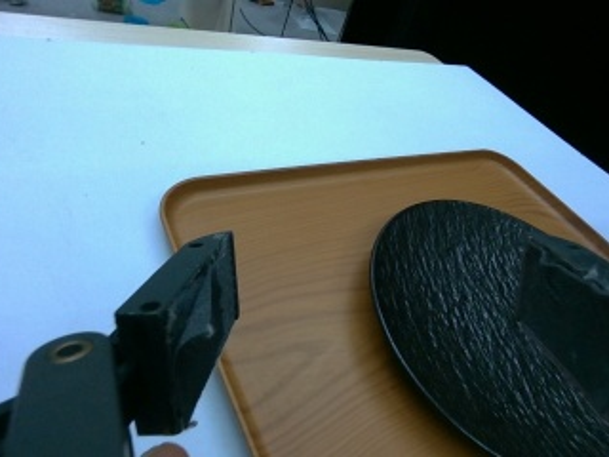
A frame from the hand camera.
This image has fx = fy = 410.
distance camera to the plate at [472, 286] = 29cm
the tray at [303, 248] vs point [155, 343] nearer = point [155, 343]
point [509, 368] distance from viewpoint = 25cm
